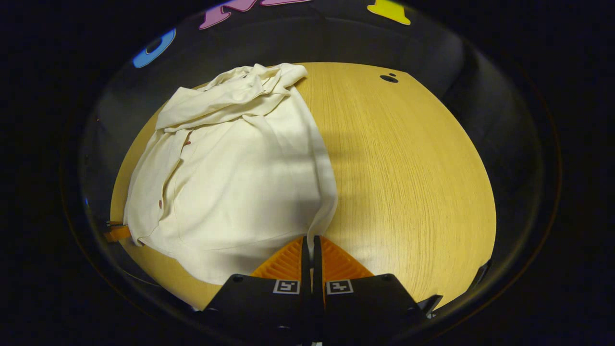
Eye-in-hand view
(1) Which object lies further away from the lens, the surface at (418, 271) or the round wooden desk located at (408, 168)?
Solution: the round wooden desk located at (408, 168)
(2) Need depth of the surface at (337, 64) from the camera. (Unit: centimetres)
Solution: approx. 38.7 centimetres
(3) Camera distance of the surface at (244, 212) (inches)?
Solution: approx. 6.1 inches
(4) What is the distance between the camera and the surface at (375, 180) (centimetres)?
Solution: approx. 17.6 centimetres
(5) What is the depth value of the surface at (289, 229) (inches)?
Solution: approx. 5.8 inches
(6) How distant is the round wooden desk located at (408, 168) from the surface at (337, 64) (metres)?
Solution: approx. 0.475 metres
